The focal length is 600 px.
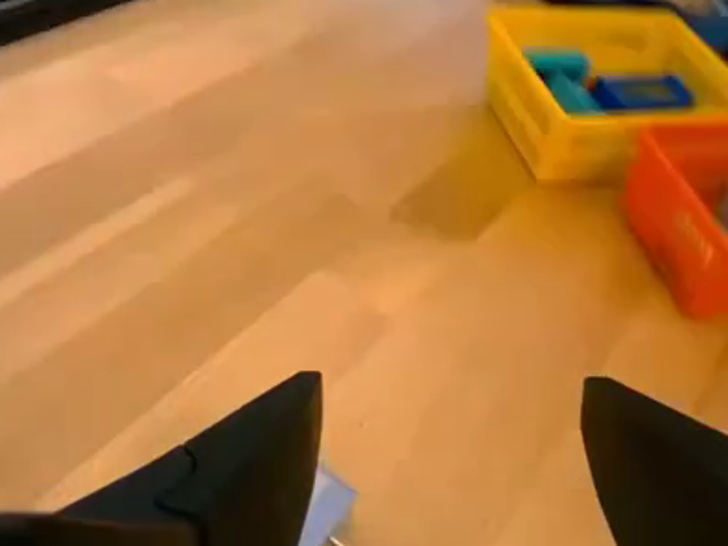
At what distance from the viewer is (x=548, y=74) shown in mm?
389

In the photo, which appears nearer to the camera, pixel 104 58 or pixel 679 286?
pixel 679 286

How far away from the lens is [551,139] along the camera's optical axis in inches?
13.00

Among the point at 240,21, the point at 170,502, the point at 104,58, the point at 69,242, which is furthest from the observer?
the point at 240,21

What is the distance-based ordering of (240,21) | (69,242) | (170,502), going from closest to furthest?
(170,502)
(69,242)
(240,21)

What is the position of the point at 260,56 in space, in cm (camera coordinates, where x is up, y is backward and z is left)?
(14.2, -40.1, 6.7)

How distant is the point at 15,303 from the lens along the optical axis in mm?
263

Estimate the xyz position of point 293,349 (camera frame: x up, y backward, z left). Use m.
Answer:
(-0.035, -0.270, 0.031)

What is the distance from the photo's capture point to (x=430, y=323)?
0.951ft

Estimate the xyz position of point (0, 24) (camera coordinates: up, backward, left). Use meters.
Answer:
(0.144, -0.361, 0.211)

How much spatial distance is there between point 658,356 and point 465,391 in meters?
0.111

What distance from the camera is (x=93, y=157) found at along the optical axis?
1.056 ft

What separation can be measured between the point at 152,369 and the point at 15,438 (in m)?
0.054

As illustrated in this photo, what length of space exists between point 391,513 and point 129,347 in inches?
5.11

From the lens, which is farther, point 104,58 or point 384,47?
point 384,47

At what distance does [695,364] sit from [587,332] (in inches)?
2.37

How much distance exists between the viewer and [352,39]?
0.430 meters

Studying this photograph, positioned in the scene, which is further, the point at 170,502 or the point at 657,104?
the point at 657,104

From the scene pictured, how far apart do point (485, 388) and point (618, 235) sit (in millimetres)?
146

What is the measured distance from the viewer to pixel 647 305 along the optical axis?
1.051 feet

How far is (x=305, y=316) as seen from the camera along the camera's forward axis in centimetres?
28.2

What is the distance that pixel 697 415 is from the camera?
0.281m

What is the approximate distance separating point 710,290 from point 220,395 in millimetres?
243
